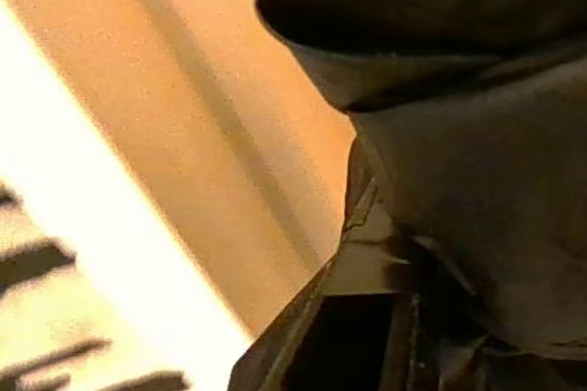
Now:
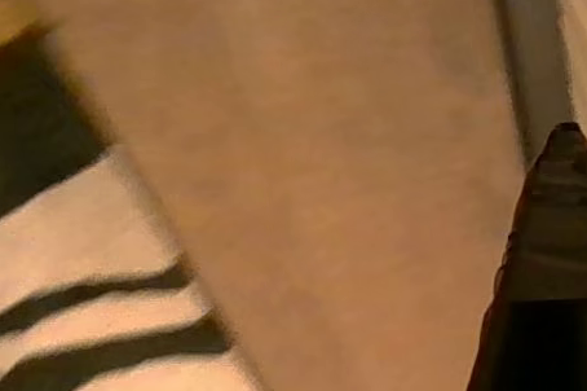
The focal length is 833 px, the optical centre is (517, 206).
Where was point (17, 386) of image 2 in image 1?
out of view
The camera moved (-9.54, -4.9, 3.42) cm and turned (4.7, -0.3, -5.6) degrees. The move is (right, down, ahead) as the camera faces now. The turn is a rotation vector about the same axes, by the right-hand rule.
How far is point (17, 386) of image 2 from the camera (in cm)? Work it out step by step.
Match in image 1: out of view, so can't triangulate
Estimated depth ≈ 62.8 cm
